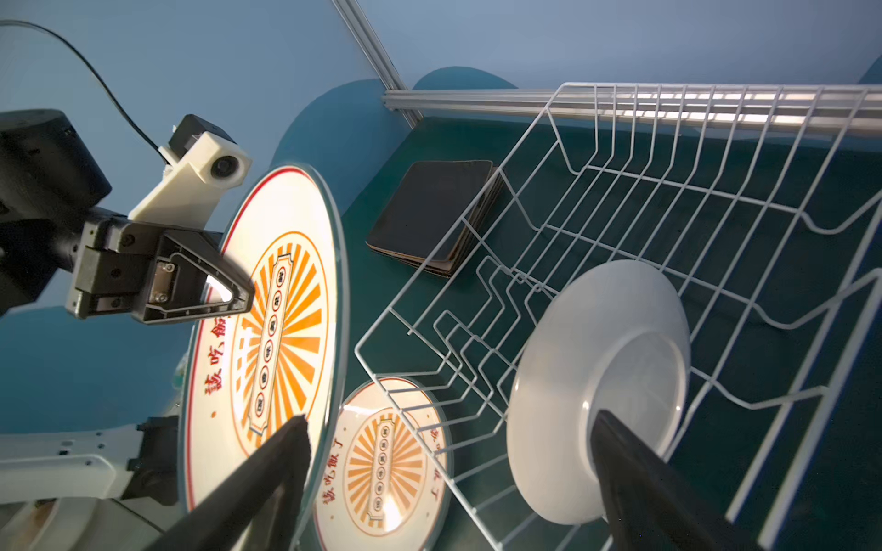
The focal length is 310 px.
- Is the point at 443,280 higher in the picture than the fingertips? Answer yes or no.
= Yes
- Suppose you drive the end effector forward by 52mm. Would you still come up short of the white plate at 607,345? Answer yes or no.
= Yes
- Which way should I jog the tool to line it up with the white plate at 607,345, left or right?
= right
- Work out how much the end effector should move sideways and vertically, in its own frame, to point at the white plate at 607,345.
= 109mm to the right / 54mm down
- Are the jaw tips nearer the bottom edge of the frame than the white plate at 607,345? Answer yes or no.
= Yes
